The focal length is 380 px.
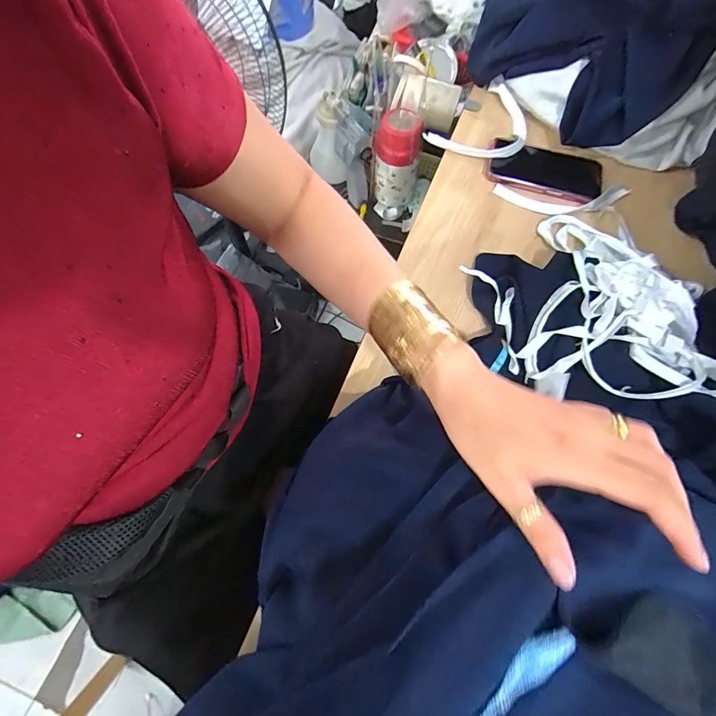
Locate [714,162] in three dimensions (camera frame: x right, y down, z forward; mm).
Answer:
(408, -223, 437)

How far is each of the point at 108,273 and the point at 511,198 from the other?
52.7 cm

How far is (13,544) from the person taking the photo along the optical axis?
182 mm

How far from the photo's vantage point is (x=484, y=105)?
60.0 centimetres

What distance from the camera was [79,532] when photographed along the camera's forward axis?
0.979ft

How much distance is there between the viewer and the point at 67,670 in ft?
3.067

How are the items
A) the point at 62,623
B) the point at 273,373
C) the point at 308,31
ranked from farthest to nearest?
the point at 308,31 > the point at 62,623 > the point at 273,373

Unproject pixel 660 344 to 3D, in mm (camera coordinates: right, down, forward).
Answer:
(338, -15, 425)

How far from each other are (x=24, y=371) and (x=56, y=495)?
0.225 feet

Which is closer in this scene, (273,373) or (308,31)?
(273,373)

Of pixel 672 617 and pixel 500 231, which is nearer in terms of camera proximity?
pixel 672 617

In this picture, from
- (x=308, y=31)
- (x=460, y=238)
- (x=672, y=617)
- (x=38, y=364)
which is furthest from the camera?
(x=308, y=31)

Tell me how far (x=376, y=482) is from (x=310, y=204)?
23.2 cm

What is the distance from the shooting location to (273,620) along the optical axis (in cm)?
32.6

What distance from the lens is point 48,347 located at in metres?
0.165

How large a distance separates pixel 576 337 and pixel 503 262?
131 mm

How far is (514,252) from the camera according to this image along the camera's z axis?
49.7 cm

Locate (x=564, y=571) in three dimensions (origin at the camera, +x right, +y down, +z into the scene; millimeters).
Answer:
(108, 112, 201)

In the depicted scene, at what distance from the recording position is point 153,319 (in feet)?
0.627

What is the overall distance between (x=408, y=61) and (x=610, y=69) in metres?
0.510

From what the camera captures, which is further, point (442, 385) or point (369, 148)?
point (369, 148)

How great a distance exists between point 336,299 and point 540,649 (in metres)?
0.267

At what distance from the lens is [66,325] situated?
0.167 metres
